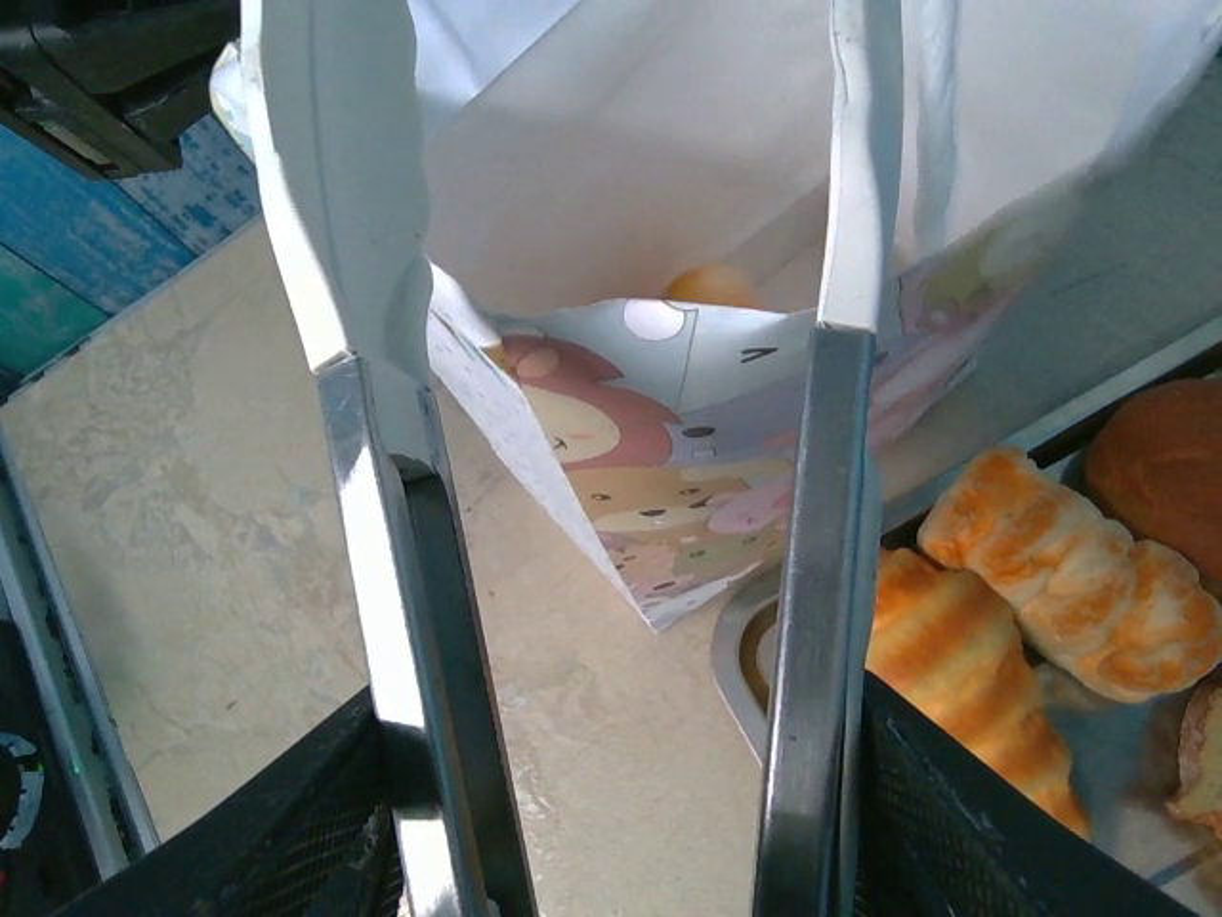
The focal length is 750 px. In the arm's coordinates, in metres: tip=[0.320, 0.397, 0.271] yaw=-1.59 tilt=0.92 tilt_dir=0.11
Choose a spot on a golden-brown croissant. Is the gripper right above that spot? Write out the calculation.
Golden-brown croissant: pixel (1114, 606)
Where the gripper would land: (728, 765)
Offset right in the picture ≈ 0.150 m
Offset up in the picture ≈ 0.052 m
Picture right, in the arm's axes = (cos(yaw), sin(yaw)) = (cos(-1.59), sin(-1.59)) = (-0.019, -1.000)
Picture up, in the arm's axes = (-sin(yaw), cos(yaw)) = (1.000, -0.019)
Move = offset right · picture right + offset up · picture up = 0.150 · (-0.019, -1.000) + 0.052 · (1.000, -0.019) = (0.049, -0.151) m
New position = tip + move = (0.320, 0.397) + (0.049, -0.151) = (0.369, 0.246) m
Distance to move = √(0.049² + (-0.151)²) = 0.159 m
Lined up (within 0.02 m)? 0.159 ≥ 0.02, so no
